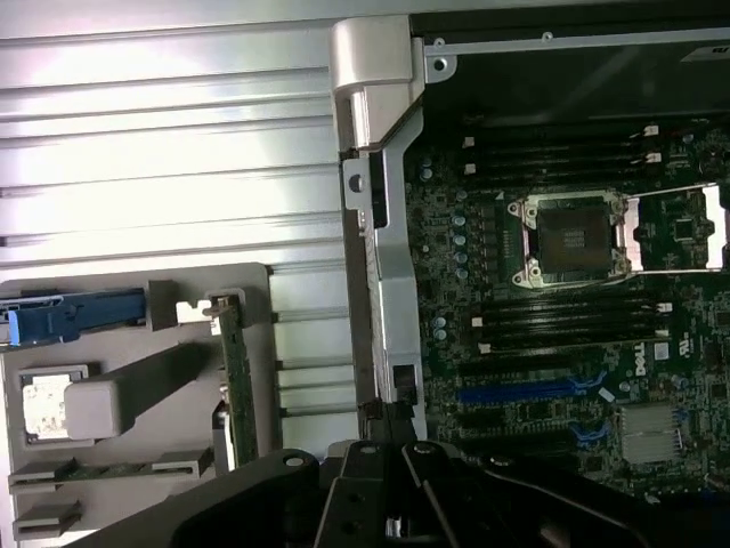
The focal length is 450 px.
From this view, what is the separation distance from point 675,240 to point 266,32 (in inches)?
14.66

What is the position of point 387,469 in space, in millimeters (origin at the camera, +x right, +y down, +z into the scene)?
(5, 41, 95)

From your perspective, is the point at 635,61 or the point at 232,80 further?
the point at 232,80

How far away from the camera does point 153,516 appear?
3.10 inches

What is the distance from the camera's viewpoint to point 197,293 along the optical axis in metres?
0.367

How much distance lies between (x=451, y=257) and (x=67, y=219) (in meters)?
0.316

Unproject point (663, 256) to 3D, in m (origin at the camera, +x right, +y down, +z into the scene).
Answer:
(0.241, -0.019, 0.358)

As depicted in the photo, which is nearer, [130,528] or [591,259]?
[130,528]

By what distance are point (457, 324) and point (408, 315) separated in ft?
0.531

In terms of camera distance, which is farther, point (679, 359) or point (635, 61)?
point (679, 359)

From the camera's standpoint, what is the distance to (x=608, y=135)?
0.353 meters

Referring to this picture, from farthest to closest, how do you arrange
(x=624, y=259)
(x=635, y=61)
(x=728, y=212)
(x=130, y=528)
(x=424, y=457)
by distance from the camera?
(x=624, y=259) → (x=728, y=212) → (x=635, y=61) → (x=424, y=457) → (x=130, y=528)

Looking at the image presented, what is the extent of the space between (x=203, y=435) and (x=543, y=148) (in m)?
0.360

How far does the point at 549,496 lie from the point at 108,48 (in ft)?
1.431

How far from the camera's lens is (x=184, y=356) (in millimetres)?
339

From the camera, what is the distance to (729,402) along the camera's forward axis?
363 mm

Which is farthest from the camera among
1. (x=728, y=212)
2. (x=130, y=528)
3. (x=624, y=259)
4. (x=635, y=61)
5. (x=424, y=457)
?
(x=624, y=259)

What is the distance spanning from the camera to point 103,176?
0.368 m

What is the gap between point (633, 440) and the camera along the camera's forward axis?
0.355 metres

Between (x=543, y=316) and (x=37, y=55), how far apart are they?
46.3 cm

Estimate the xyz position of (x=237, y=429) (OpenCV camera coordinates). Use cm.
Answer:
(-8.4, 10.0, 29.8)

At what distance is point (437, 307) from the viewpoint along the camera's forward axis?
0.355m

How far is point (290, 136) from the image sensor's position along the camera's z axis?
14.48 inches
